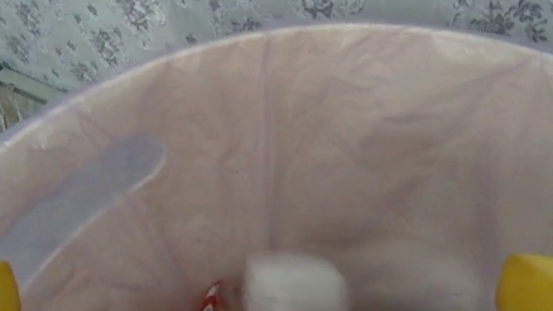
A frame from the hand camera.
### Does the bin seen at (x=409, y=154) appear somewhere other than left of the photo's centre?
Yes

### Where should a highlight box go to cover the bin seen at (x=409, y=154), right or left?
Right

